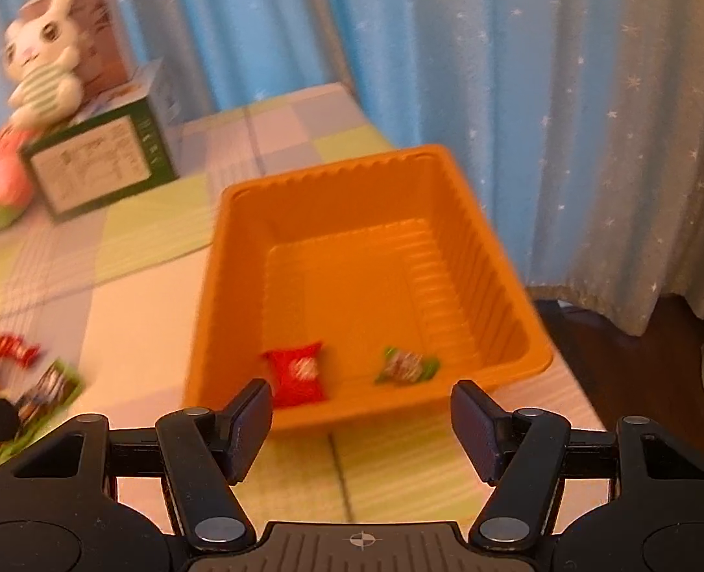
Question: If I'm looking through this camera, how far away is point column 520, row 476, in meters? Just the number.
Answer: 0.071

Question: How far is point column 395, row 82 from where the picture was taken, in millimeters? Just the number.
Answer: 876

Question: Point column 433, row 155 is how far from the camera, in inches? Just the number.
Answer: 17.0

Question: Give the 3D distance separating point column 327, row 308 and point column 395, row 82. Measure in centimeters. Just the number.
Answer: 63.4

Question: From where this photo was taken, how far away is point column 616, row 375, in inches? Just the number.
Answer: 44.4

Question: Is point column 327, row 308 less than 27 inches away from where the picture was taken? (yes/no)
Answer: yes

